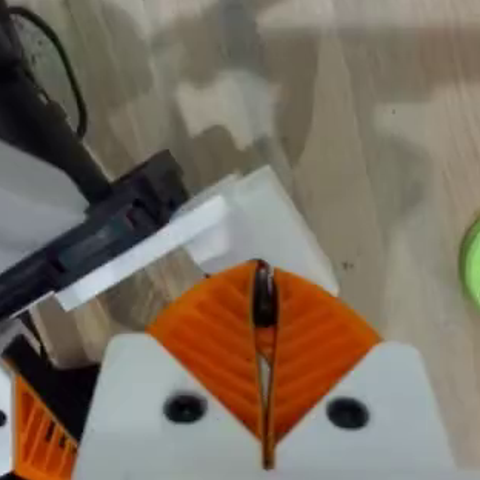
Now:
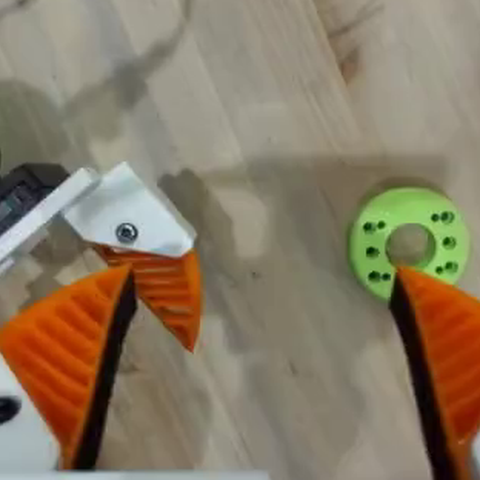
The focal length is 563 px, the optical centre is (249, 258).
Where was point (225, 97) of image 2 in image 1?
[351, 53]
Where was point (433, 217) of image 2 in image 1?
out of view
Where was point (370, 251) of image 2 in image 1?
out of view
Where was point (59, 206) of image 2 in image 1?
[181, 240]
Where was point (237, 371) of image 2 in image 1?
hidden
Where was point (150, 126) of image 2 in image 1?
[252, 77]
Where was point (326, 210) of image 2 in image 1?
[445, 206]
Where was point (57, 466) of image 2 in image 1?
on the gripper
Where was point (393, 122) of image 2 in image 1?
out of view
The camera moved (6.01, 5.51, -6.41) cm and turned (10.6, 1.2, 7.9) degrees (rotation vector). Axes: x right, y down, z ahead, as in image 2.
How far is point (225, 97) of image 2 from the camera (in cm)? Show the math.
In image 1: (351, 53)
Lens distortion: small
Corrected for the turn = (351, 53) rotated by (-10.6, -1.2, -7.9) degrees = (314, 154)
Parallax in x = 314 − 225 = 89 px
Pixels from centre = 314 − 249 = 65 px
Depth = (focal length × move right − pixels from centre × move ahead) ÷ parallax = (563 × 6.01 − 65 × (-6.41)) ÷ 89 = (3383.63 − (-416.65)) ÷ 89 = 3800.28 ÷ 89 = 42.7 cm
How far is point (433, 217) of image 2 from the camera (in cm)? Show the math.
In image 1: out of view, so can't triangulate
Depth ≈ 42.4 cm
